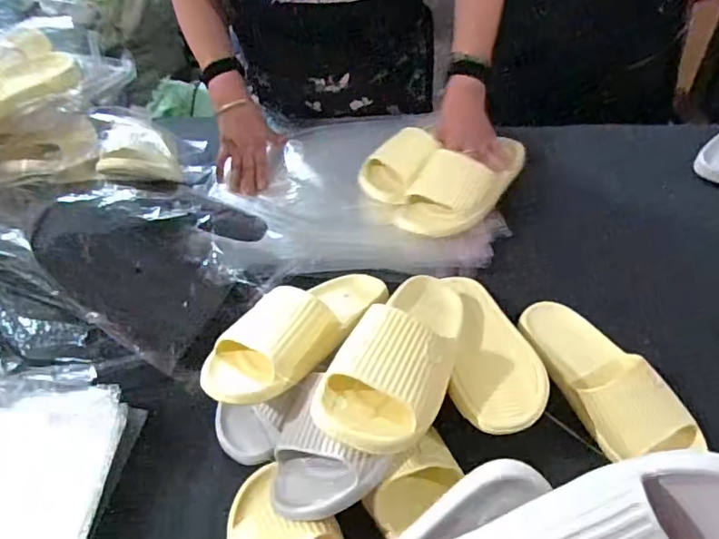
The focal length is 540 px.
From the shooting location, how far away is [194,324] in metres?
0.66

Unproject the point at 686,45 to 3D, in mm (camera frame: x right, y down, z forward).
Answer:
(706, -483, 1175)

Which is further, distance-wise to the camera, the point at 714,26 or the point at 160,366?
the point at 714,26

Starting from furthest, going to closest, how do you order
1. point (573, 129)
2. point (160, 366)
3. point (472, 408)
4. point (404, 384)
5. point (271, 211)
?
point (573, 129) > point (271, 211) > point (160, 366) > point (472, 408) > point (404, 384)

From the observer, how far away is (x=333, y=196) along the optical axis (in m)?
0.87

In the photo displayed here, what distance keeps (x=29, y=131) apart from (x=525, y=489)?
733mm

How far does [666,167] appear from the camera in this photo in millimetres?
913

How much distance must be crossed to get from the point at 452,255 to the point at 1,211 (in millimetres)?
569

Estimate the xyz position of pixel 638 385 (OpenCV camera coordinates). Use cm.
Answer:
(30.1, 12.5, 58.8)

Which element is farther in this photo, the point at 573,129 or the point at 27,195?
the point at 573,129

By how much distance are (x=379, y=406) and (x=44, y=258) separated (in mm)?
432

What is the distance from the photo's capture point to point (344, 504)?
485 mm

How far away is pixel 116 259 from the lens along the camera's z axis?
25.19 inches

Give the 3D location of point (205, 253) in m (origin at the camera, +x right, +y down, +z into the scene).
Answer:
(-0.193, -0.020, 0.684)

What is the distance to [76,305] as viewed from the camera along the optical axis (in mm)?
652

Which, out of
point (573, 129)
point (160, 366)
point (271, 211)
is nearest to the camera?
point (160, 366)

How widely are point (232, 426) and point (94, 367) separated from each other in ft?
0.56

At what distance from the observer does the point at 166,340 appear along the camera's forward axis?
0.64m

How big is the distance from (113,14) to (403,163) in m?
1.95

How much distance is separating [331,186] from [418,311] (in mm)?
345

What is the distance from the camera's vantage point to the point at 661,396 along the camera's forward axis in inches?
22.77

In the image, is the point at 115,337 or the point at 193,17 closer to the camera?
the point at 115,337

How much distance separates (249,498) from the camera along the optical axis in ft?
1.77
